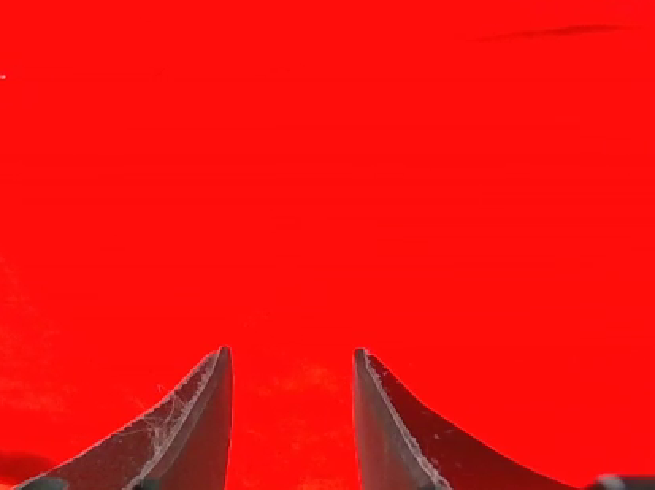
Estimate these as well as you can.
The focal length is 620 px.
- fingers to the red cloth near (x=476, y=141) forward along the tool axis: 3.6 in
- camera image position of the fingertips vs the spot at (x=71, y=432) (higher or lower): higher
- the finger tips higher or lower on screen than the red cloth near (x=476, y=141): lower
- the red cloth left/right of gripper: right
